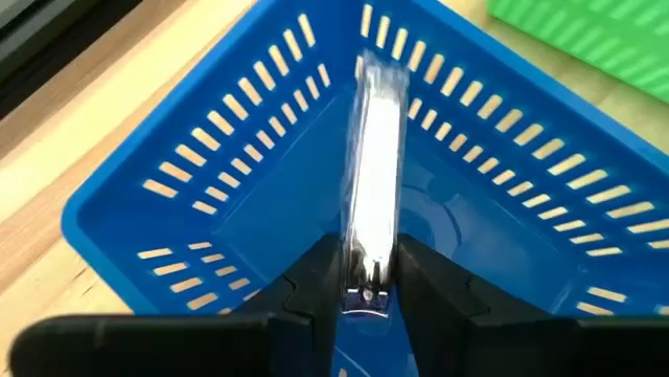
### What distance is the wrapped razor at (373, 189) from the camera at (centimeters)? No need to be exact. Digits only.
10

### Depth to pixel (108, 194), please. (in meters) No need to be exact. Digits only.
0.09

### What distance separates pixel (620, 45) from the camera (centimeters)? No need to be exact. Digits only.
12

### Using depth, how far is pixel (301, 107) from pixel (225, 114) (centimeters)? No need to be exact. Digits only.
4

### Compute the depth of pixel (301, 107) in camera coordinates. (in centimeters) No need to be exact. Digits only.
14

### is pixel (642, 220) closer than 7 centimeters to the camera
no

